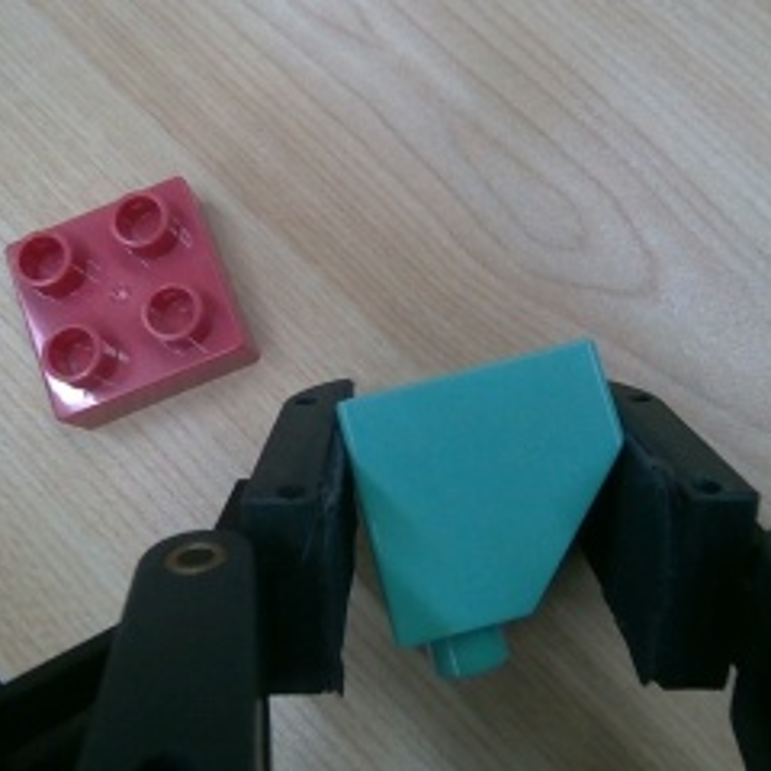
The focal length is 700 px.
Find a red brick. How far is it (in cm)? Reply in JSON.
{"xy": [126, 297], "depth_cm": 10.9}
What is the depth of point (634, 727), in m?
0.104
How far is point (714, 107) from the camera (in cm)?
12.2
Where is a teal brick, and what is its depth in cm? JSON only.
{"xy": [473, 483], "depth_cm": 7.8}
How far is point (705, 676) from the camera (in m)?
0.073
